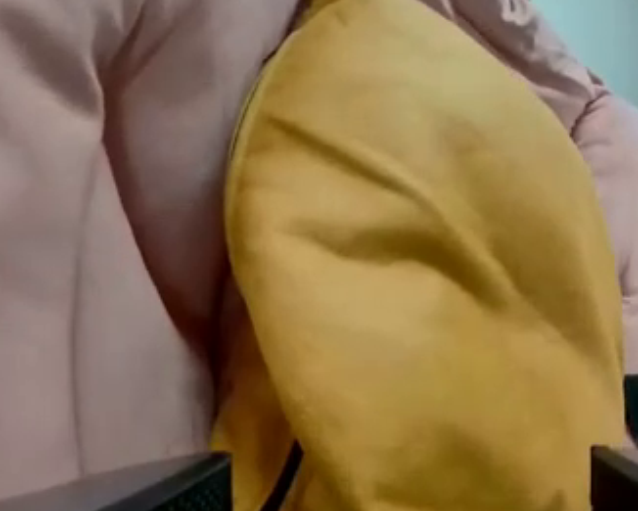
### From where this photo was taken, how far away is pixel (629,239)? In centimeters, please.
24.1 cm.

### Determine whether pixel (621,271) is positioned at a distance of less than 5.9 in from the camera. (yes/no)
No.

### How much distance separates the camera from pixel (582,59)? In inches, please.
Roughly 57.3 in.

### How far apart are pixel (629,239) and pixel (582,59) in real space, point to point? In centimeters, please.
My estimate is 236.7 cm.

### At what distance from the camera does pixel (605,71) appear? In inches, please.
Roughly 56.9 in from the viewpoint.

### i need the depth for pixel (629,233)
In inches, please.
Close to 9.6 in.

